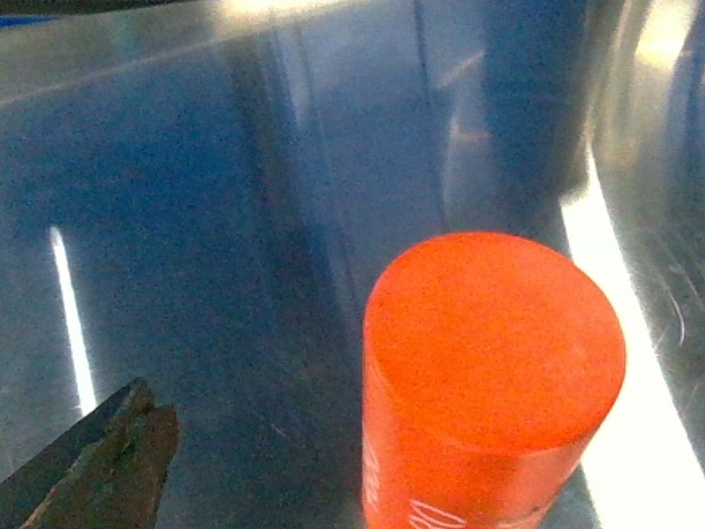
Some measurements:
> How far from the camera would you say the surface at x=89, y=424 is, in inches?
3.4
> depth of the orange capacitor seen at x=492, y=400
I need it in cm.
10.6
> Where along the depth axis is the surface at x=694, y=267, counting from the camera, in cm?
25.1
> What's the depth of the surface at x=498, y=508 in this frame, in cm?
12.1
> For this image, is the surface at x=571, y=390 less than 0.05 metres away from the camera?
No
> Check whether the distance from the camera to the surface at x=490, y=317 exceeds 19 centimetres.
No
